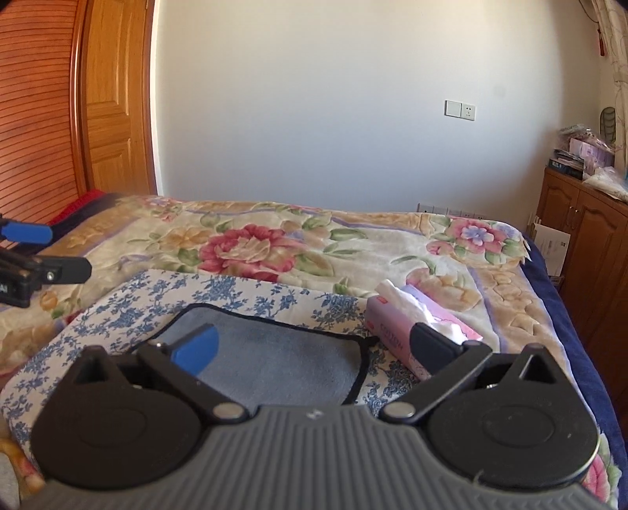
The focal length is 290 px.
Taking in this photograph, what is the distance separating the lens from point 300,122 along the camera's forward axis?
149.1 cm

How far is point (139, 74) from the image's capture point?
1378 mm

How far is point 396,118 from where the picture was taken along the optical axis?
4.487 feet

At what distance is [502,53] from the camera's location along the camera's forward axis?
1023mm

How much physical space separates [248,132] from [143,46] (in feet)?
3.452

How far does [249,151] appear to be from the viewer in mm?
1632

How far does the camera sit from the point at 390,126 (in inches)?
54.98

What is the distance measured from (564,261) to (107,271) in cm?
178.6

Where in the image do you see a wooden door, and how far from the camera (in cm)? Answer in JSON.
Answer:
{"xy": [114, 98], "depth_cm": 125.3}

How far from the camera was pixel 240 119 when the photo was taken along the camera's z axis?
5.082ft

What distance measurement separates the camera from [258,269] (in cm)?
62.4

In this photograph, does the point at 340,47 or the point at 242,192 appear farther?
the point at 242,192

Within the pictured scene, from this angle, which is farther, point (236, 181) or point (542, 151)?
point (236, 181)

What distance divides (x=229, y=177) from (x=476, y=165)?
1478mm

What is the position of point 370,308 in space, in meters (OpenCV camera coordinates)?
(0.080, 0.076, 0.415)

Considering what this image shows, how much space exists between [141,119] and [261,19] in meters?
1.013

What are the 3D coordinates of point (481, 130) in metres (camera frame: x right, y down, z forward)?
(0.893, -0.678, 1.272)

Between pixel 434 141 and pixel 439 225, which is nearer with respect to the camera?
pixel 439 225
